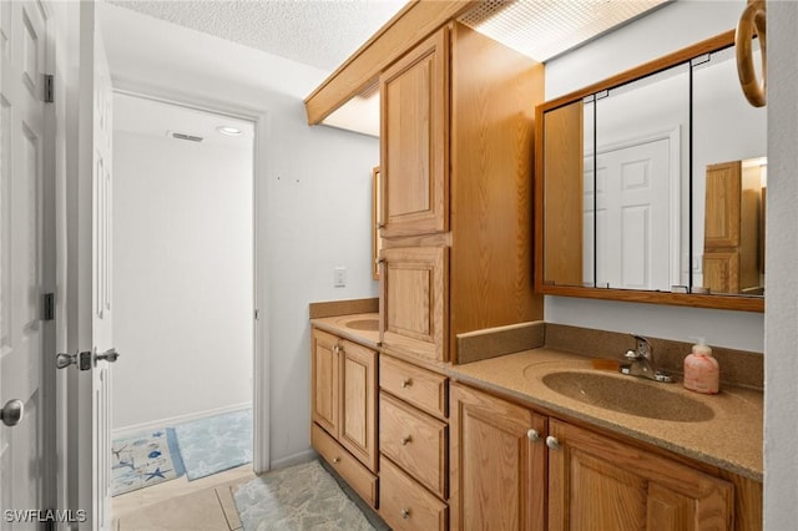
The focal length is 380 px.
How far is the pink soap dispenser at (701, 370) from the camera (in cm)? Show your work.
Edge pixels: (702, 339), (702, 393)
True span ≈ 15.9 cm
Apparent span = 393 - 339 = 54 px
Distance from the camera = focal length · true span / apparent span = 380 · 15.9 / 54 = 111.9 cm
